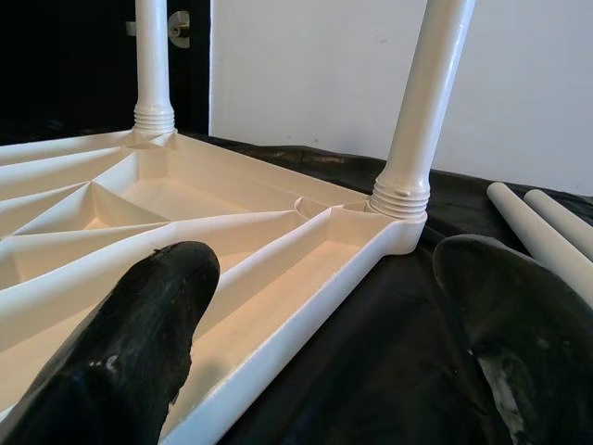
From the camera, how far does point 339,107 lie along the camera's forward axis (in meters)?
0.579

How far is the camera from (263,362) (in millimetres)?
182

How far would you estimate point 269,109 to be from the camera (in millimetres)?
605

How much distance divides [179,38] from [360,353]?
619 millimetres

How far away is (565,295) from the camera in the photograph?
0.212 feet

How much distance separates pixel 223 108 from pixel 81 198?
1.206ft

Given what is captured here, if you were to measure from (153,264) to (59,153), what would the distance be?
387 millimetres

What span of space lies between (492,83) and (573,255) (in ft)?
1.038

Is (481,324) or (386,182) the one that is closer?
(481,324)

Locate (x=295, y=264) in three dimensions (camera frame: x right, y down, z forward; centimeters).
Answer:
(-0.2, 3.7, 29.3)

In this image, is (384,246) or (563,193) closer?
(384,246)

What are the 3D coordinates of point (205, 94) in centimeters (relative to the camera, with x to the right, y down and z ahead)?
(-15.6, -20.9, 63.1)

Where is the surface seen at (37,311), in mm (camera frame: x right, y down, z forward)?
(-135, 49, 193)

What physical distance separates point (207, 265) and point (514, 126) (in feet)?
1.918

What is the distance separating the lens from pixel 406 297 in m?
0.279

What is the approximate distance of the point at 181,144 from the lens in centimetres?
46.1

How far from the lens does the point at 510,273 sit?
73 mm

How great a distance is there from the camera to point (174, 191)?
1.286ft

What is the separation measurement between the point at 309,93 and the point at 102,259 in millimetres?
439

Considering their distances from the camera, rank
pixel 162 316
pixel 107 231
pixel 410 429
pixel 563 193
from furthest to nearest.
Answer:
pixel 563 193 > pixel 107 231 > pixel 410 429 > pixel 162 316

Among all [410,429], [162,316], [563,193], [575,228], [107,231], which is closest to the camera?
[162,316]

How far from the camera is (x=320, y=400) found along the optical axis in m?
0.190
